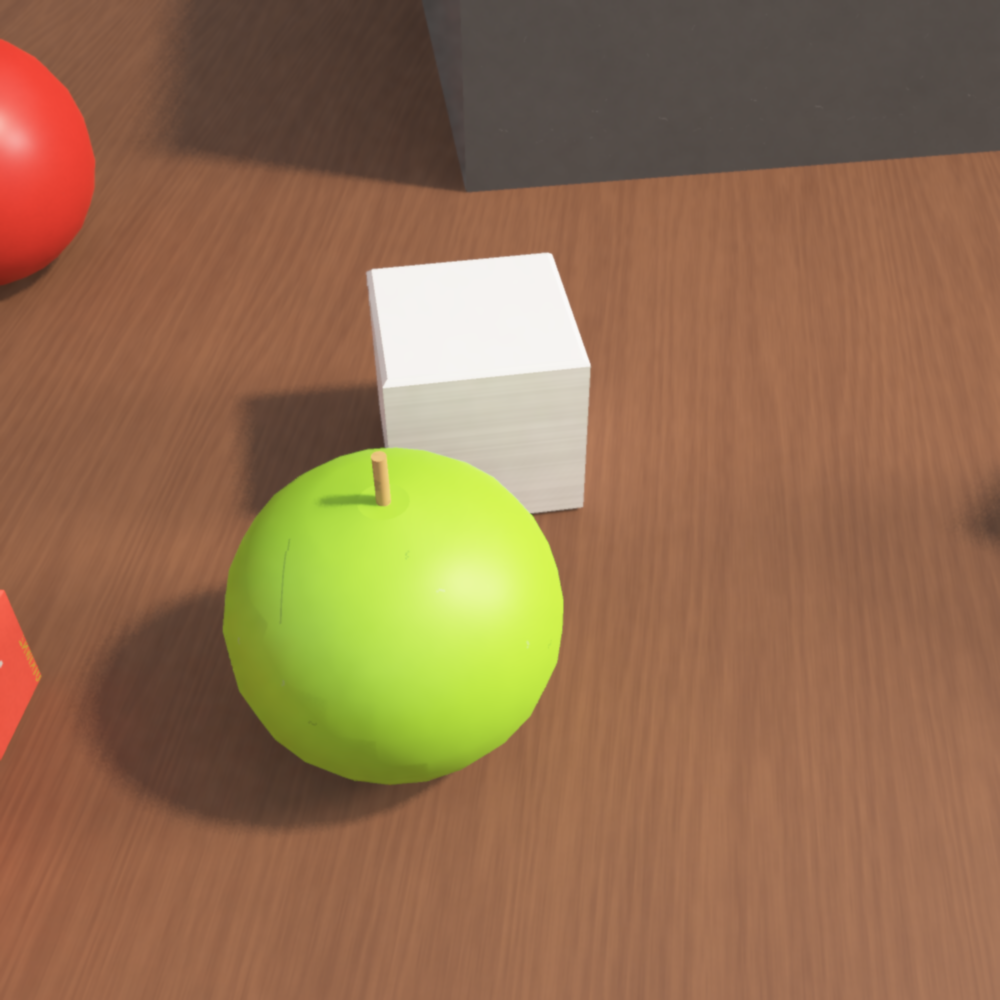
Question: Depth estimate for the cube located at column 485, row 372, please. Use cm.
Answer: Around 25.2 cm.

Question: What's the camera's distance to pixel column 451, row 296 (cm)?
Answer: 27.1 cm from the camera.

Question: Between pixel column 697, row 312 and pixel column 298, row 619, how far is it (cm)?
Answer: About 18.3 cm apart.

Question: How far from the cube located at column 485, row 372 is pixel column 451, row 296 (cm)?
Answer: Around 2.8 cm.

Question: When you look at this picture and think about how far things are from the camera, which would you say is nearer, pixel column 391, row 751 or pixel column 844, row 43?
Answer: Pixel column 391, row 751 is nearer.

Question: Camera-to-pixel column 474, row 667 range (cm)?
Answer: About 19.8 cm from the camera.

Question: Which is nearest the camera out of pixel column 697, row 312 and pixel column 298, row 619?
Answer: Going with pixel column 298, row 619.

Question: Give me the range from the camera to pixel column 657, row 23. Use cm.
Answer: 35.9 cm or so.

